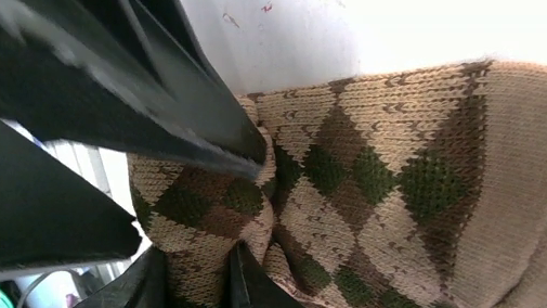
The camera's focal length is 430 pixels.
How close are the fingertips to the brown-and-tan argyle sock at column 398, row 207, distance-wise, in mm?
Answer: 71 mm.
